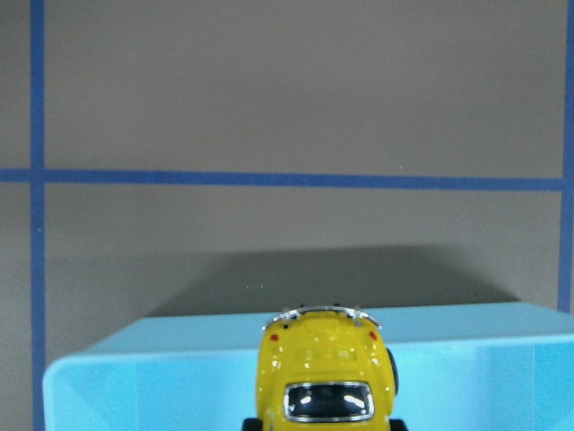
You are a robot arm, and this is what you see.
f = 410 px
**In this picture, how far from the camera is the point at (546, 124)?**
The camera is 0.312m from the point at (546, 124).

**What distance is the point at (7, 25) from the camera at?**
Around 0.299m.

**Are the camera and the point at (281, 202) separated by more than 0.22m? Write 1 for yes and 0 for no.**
1

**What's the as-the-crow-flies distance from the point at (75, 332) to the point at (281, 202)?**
Best guess: 0.181m.

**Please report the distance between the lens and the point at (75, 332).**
About 0.307m from the camera.

